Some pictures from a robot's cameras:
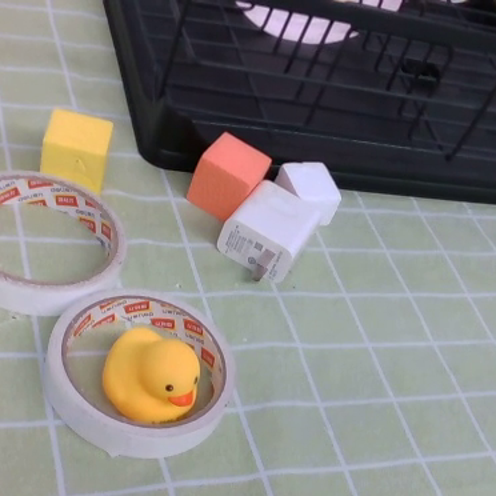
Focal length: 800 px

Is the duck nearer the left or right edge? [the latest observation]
Left.
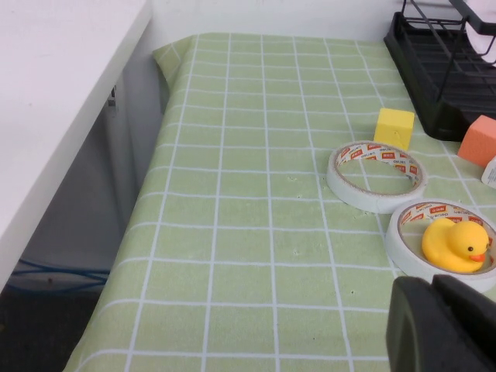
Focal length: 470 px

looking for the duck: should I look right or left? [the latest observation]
Right.
